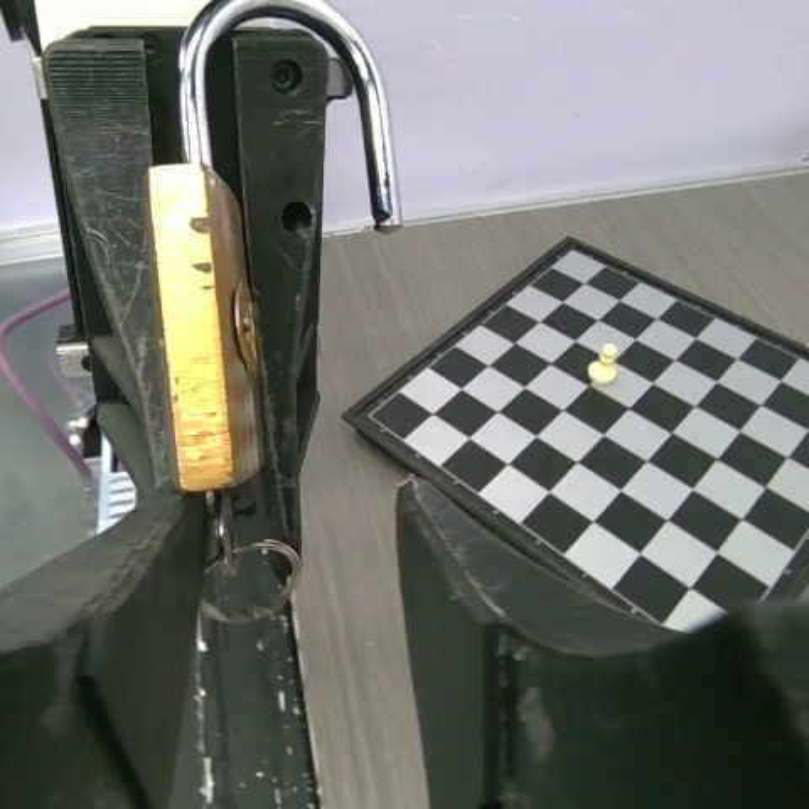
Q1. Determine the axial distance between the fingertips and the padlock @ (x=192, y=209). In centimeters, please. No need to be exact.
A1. 1 centimeter.

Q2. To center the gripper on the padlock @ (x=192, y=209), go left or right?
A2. Left.

